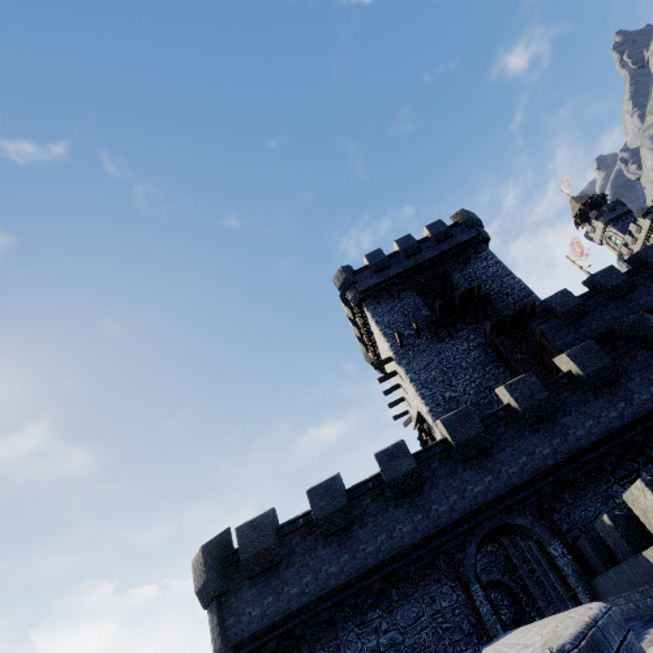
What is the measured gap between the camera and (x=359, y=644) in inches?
569

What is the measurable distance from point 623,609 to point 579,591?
2228mm

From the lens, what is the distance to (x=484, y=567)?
29431mm

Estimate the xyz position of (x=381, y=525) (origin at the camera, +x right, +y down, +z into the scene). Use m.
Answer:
(2.15, 7.36, 15.82)

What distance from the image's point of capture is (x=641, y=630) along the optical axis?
851 cm

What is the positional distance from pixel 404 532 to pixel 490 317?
14.7 m

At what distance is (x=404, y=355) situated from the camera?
25.5 metres

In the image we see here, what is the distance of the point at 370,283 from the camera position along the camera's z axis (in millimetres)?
29021

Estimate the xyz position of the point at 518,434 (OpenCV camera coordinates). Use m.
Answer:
(7.64, 4.24, 16.11)

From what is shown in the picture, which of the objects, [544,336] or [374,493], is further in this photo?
[544,336]

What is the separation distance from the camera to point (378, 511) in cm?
1612

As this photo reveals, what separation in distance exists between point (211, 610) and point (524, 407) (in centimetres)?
1385

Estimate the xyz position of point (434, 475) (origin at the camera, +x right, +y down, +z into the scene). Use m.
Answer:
(4.30, 5.73, 16.23)

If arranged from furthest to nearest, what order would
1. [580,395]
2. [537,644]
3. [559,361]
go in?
[559,361]
[580,395]
[537,644]

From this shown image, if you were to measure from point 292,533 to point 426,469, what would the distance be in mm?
5699

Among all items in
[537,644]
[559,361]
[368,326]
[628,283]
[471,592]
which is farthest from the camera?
[368,326]

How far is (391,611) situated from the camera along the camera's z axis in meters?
14.7

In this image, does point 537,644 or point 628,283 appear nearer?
point 537,644

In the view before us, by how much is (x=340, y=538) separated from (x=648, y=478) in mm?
11067

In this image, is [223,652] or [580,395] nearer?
[223,652]

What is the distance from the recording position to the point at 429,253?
29088 mm

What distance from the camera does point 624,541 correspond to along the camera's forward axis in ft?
32.3

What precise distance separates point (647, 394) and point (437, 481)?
8898 mm
